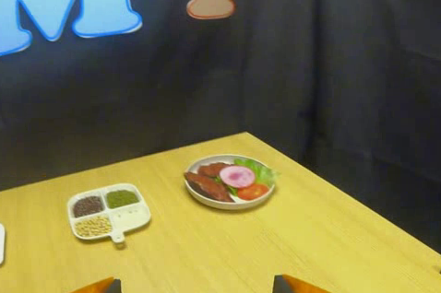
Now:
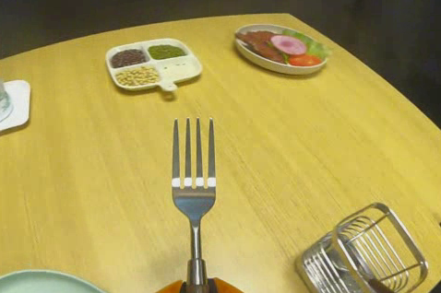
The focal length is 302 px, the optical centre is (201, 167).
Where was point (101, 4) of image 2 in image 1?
[63, 147]
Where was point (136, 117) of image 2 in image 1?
[91, 265]
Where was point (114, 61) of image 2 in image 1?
[75, 209]
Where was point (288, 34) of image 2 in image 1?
[238, 163]
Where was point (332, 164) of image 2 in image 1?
out of view
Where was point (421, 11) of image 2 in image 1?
[369, 102]
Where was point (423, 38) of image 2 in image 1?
[376, 130]
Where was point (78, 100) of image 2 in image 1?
[44, 246]
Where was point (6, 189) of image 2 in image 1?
out of view
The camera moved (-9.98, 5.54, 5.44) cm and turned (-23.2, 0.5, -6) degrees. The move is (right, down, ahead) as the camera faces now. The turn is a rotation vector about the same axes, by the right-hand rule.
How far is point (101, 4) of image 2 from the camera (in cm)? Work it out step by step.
Same point in image 1: (63, 147)
Lens distortion: too large to triangulate
Estimated depth: about 54.0 cm
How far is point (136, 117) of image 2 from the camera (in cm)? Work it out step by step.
Same point in image 1: (91, 265)
Lens distortion: too large to triangulate
Estimated depth: about 43.0 cm
